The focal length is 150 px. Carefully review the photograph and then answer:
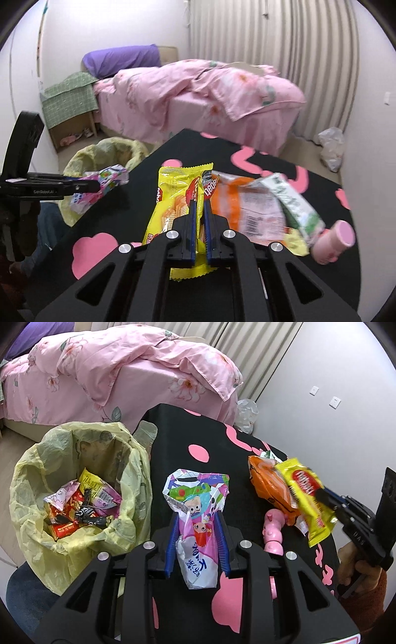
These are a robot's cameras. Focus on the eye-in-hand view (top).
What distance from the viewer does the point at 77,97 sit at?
1.104 meters

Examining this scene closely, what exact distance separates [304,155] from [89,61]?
2.767m

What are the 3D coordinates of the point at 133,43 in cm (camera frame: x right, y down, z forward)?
(-94.0, -178.7, 153.7)

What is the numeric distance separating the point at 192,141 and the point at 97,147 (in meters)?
0.295

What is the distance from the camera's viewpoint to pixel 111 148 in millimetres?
413

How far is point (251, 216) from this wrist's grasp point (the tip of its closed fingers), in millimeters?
97

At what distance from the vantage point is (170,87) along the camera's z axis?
564 millimetres

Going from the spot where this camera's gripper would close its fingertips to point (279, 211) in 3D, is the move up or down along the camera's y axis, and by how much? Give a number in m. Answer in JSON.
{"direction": "down", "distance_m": 0.029}

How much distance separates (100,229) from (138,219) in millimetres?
64

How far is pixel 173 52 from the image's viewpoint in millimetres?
2043

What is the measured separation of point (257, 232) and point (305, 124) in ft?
6.965

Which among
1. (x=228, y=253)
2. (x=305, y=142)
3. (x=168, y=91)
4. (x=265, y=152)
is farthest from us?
(x=305, y=142)

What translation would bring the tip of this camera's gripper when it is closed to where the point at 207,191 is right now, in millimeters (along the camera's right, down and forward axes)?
(9, -9, 37)

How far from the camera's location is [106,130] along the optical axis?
142.6 centimetres

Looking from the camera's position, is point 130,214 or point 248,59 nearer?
point 130,214

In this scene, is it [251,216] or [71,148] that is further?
[71,148]

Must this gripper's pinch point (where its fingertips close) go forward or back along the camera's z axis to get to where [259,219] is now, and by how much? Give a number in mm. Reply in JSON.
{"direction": "forward", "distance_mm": 57}

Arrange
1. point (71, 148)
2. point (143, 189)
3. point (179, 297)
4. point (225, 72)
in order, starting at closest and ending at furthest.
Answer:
point (179, 297) → point (143, 189) → point (225, 72) → point (71, 148)

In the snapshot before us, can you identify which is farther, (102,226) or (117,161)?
(117,161)

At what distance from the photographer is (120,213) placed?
212mm

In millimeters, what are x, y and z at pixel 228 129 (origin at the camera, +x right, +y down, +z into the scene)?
(97, -119, 477)

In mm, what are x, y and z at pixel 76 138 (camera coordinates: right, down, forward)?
(-1571, -360, 1478)

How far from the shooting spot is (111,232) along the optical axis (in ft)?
0.600

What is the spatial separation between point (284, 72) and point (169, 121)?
184.9 cm

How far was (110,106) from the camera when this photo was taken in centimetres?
108.2

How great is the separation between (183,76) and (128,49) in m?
1.766

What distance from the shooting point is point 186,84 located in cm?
56.8
